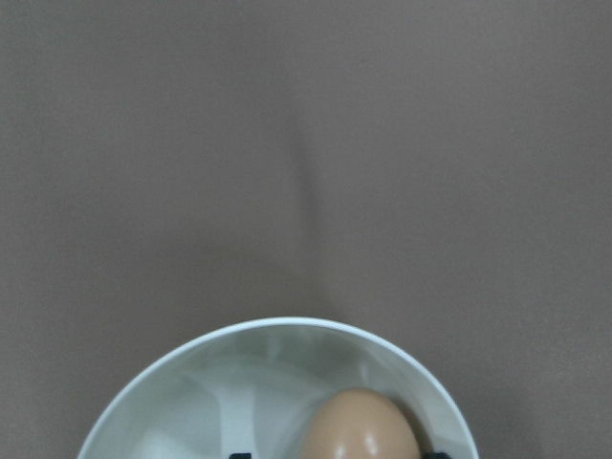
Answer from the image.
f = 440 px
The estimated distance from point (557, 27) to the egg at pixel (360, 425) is 17 centimetres.
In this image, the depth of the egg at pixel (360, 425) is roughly 14 centimetres.
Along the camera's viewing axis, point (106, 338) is 17 centimetres out.
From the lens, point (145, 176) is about 17 centimetres away.
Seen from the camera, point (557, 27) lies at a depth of 17 centimetres.
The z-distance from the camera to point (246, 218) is 17 centimetres.
